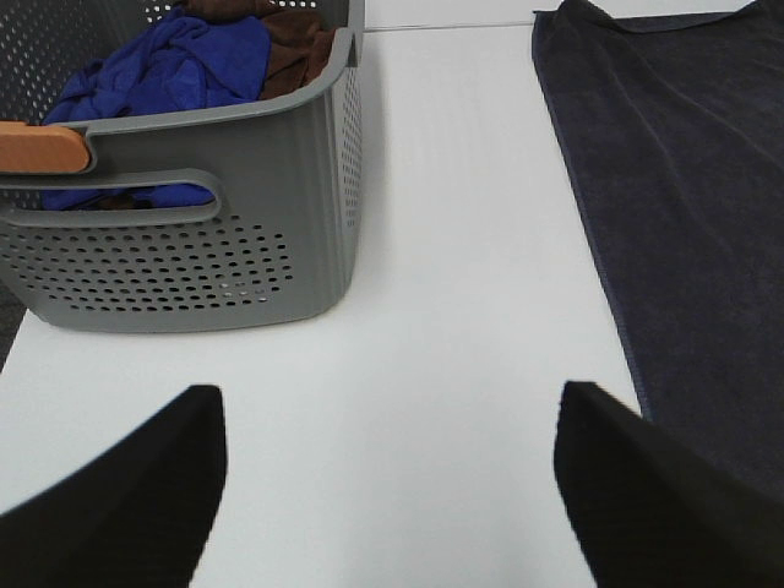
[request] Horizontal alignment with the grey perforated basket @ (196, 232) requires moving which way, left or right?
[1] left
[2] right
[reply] [1] left
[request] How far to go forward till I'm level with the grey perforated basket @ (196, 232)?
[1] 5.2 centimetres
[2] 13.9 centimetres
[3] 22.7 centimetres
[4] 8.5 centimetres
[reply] [3] 22.7 centimetres
